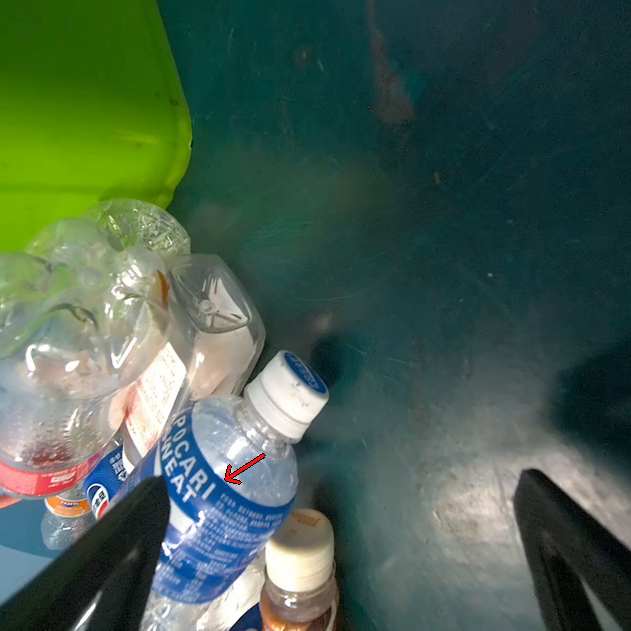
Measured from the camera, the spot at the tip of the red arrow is five inches away.
